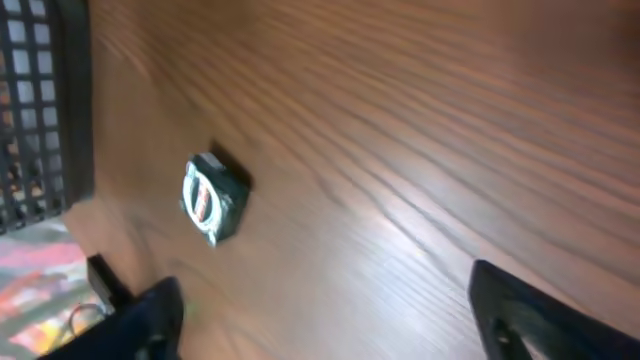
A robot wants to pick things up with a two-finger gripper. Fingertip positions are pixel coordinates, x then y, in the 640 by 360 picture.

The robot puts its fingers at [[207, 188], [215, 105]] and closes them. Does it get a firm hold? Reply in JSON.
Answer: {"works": false, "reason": "finger_hits_object"}

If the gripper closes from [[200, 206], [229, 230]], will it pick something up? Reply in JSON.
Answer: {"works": false, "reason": "too_narrow"}

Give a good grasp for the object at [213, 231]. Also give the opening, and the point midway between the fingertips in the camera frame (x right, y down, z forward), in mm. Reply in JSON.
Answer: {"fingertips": [[206, 149], [238, 239]], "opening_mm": 90, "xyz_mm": [-89, 14, 304]}

